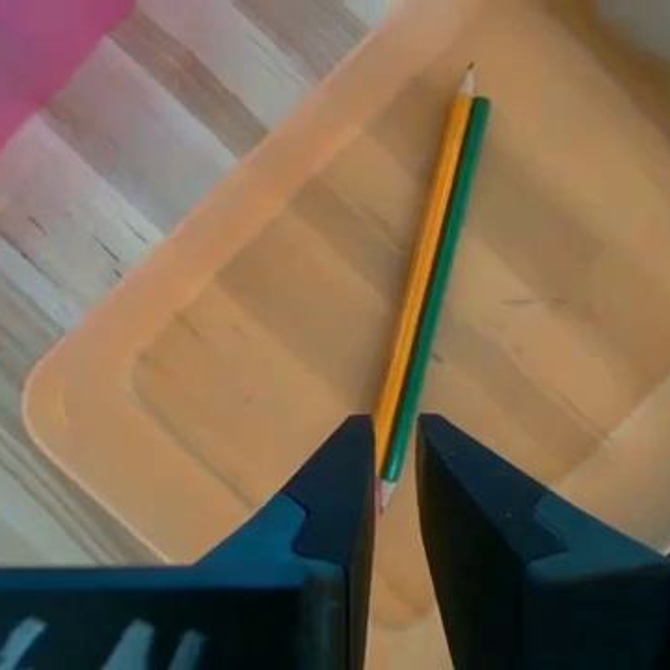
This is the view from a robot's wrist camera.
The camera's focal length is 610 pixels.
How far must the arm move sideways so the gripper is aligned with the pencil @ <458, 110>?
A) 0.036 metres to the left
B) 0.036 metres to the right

B

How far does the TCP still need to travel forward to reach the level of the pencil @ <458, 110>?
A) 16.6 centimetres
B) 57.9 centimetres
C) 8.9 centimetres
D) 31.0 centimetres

A

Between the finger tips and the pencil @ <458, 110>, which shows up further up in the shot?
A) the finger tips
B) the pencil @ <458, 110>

B

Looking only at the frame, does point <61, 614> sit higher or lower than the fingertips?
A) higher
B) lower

B

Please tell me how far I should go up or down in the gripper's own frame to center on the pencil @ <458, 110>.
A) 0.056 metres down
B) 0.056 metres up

B

